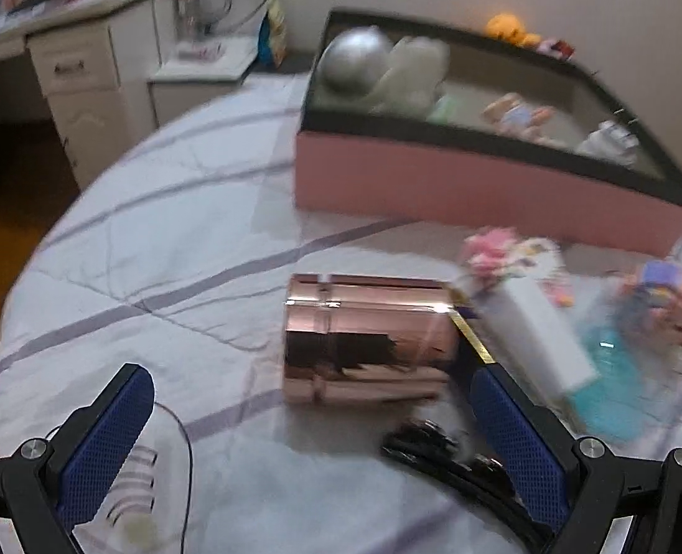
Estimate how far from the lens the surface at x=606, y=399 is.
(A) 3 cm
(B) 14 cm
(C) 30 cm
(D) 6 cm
B

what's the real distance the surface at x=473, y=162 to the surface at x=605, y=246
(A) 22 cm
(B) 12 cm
B

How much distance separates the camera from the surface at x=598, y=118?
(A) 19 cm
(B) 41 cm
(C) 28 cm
C

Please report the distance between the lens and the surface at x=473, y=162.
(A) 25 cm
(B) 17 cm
B

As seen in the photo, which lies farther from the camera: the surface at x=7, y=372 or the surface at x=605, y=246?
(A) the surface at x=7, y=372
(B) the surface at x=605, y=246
B

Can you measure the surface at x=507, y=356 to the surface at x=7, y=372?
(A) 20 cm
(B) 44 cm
A

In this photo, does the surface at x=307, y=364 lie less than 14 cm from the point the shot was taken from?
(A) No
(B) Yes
B

